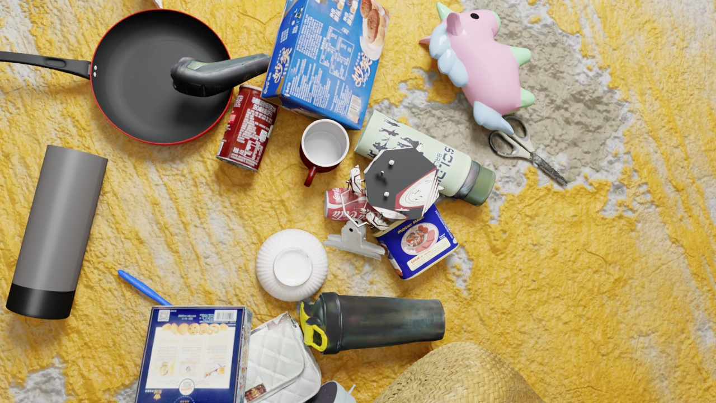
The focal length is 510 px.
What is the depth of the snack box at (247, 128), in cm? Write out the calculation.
Opposite edges: (261, 88), (234, 165)
True span across the view ≈ 12.8 cm
Span in pixels = √((261 − 234)² + (165 − 88)²) = 82 px
Distance from the camera = focal length × true span / span in pixels = 510 × 12.8 / 82 = 79.6 cm
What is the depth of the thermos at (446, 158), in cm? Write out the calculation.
Opposite edges: (362, 129), (490, 192)
True span across the view ≈ 23.5 cm
Span in pixels = √((490 − 362)² + (192 − 129)²) = 143 px
Distance from the camera = focal length × true span / span in pixels = 510 × 23.5 / 143 = 83.8 cm
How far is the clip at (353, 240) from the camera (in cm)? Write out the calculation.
Opposite edges: (328, 234), (384, 249)
True span across the view ≈ 9.2 cm
Span in pixels = √((384 − 328)² + (249 − 234)²) = 58 px
Distance from the camera = focal length × true span / span in pixels = 510 × 9.2 / 58 = 80.9 cm
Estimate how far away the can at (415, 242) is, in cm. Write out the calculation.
Opposite edges: (388, 260), (447, 225)
True span across the view ≈ 11.2 cm
Span in pixels = √((447 − 388)² + (260 − 225)²) = 69 px
Distance from the camera = focal length × true span / span in pixels = 510 × 11.2 / 69 = 82.8 cm
